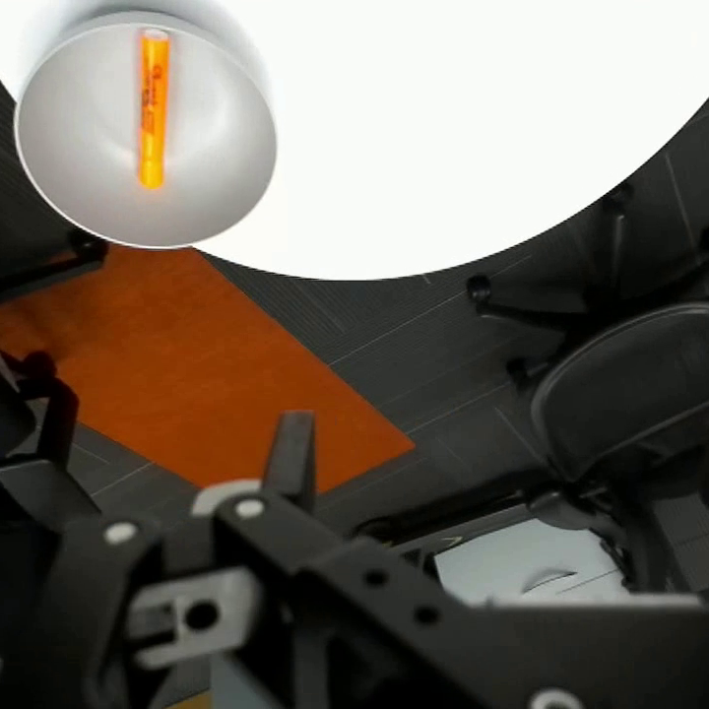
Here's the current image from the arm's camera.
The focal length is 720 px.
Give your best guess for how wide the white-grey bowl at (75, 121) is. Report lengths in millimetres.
168 millimetres.

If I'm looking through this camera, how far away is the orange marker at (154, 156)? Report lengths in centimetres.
55.3 centimetres.

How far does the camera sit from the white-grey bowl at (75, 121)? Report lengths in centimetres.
51.6 centimetres.

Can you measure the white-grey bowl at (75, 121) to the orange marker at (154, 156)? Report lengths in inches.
2.4 inches.

